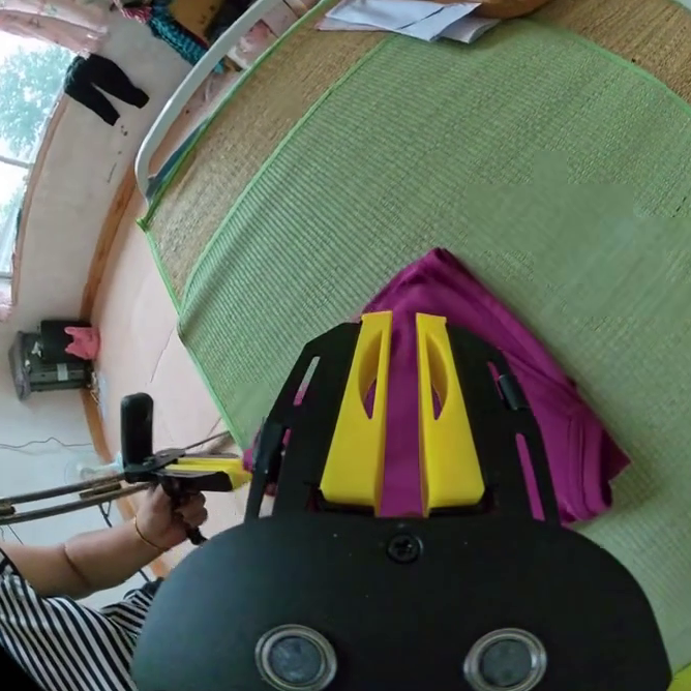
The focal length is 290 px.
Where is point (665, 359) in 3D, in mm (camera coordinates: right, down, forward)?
(346, 23, 187)

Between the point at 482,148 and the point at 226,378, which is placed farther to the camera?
the point at 226,378

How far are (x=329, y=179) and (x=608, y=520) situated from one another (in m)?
0.615

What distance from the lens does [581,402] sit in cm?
23.4

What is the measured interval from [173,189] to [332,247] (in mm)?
584

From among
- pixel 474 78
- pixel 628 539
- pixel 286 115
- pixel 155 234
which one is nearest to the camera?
pixel 628 539

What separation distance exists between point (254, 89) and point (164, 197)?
369mm

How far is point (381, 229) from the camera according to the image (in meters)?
0.363

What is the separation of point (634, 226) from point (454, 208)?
225mm

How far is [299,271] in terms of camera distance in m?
0.430

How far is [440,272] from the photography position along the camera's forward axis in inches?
11.98

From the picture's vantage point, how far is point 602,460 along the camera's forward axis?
0.222 metres

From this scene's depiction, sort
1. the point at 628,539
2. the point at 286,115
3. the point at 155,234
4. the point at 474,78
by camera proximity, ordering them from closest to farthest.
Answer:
1. the point at 628,539
2. the point at 474,78
3. the point at 286,115
4. the point at 155,234

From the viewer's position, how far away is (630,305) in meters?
0.210

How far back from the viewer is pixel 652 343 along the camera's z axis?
0.197 meters

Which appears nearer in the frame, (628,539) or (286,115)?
(628,539)

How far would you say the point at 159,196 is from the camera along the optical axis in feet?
2.212

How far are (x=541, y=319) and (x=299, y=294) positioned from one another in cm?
32.9

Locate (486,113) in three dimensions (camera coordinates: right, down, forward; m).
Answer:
(0.175, -0.315, 0.280)

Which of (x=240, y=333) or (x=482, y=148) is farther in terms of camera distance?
(x=240, y=333)

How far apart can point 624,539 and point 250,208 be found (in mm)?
777

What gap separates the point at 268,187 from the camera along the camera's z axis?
471 millimetres

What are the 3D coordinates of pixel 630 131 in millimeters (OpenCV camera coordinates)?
(342, -271, 176)
